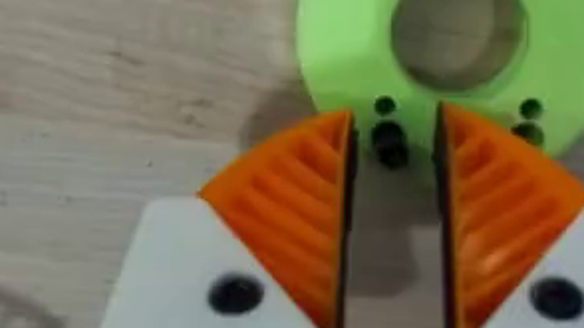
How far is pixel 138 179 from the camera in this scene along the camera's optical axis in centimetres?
23.4

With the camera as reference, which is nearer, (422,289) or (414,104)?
(414,104)

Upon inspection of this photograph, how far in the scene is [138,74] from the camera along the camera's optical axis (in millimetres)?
224

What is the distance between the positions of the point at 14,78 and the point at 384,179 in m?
0.116

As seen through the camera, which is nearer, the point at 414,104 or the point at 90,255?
the point at 414,104

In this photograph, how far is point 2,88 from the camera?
0.760ft

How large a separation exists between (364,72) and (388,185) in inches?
1.93

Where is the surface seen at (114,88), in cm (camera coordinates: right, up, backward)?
(-5.3, 2.3, -22.7)

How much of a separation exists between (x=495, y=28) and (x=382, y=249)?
0.077 meters

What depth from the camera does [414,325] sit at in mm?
236

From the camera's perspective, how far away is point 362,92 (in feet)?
0.622

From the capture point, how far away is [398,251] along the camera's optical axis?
0.230 m

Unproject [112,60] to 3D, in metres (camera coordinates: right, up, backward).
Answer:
(-0.053, 0.031, -0.224)

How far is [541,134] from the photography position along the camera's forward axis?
0.187 m

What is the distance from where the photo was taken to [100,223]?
9.46 inches

